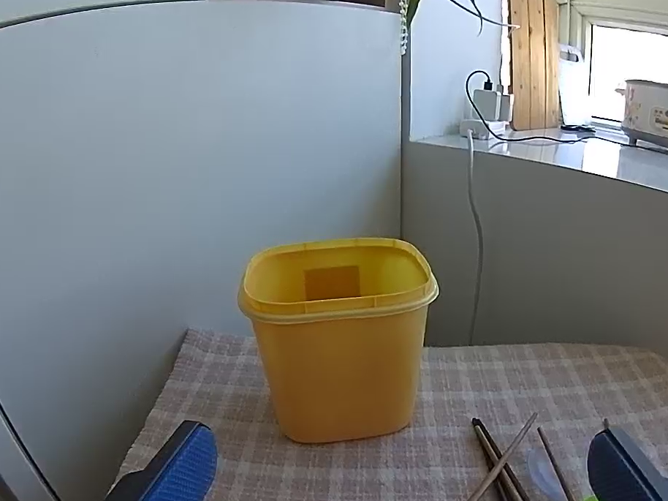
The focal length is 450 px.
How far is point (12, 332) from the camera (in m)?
0.305
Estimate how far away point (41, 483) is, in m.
0.348
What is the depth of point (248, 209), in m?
0.493
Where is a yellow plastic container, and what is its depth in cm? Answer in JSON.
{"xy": [337, 311], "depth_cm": 29.5}
